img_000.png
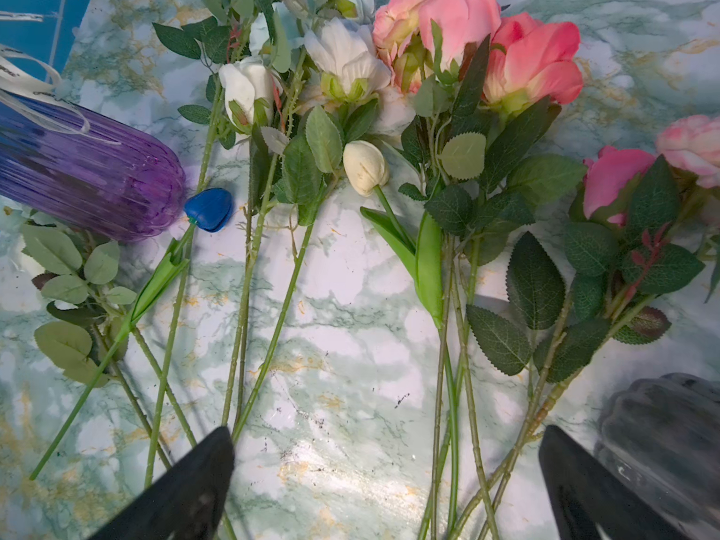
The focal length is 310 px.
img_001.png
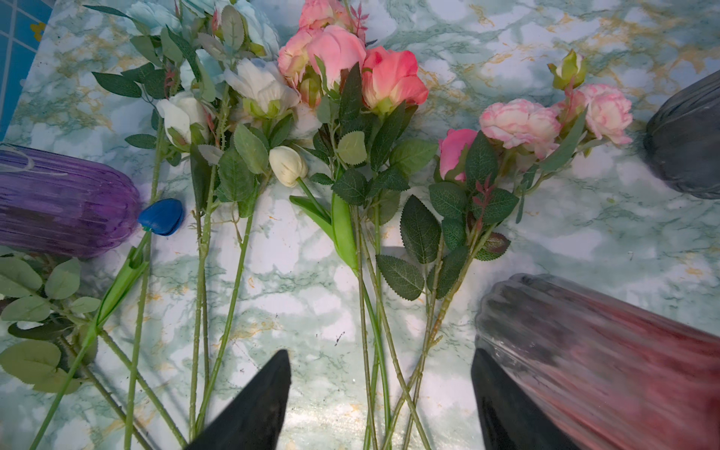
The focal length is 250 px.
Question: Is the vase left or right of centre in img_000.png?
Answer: left

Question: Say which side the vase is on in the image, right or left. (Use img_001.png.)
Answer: left

